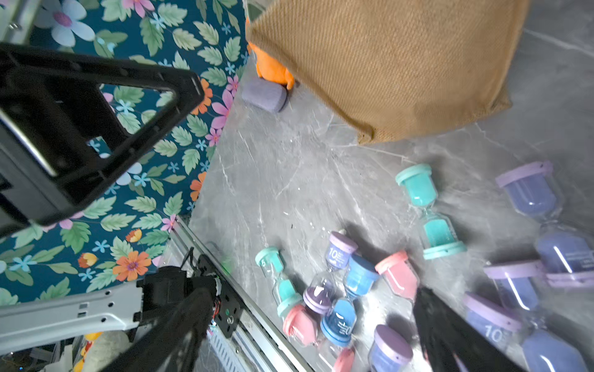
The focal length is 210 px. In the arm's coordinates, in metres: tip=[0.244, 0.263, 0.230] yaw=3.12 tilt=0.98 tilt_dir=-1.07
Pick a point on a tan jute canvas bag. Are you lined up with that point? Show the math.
Tan jute canvas bag: pixel (405, 65)
Where the gripper would land if lowered straight down: (405, 277)
Gap right in the image: about 0.047 m
Gap up in the image: about 0.170 m
Image right, in the arm's axes = (cos(yaw), sin(yaw)) = (cos(3.12), sin(3.12)) = (-1.000, 0.022)
Image up, in the arm's axes = (-sin(yaw), cos(yaw)) = (-0.022, -1.000)
Move = gap right * image right + gap up * image up = 0.047 * (-1.000, 0.022) + 0.170 * (-0.022, -1.000) = (-0.051, -0.169) m
New position = tip + move = (0.244, 0.263) + (-0.051, -0.169) = (0.193, 0.094) m
Distance to move = sqrt((-0.051)^2 + (-0.169)^2) = 0.177 m
Lined up (within 0.02 m)? 0.177 >= 0.02, so no
